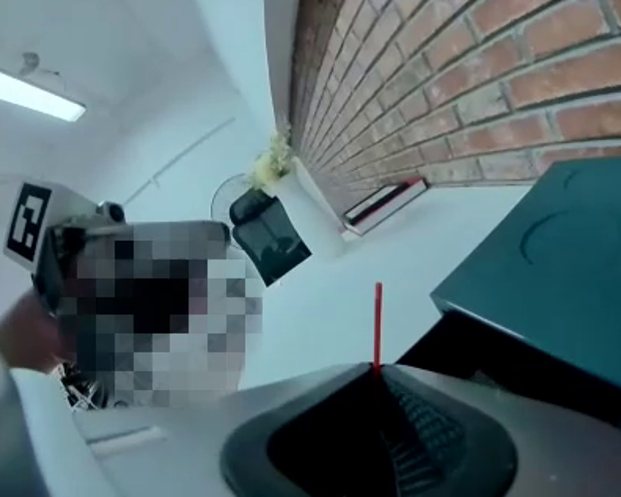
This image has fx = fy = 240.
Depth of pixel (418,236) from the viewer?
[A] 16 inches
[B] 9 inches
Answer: [A]
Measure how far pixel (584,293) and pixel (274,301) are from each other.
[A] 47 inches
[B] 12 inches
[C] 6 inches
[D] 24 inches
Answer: [D]
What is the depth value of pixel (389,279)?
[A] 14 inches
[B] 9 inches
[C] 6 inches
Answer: [A]
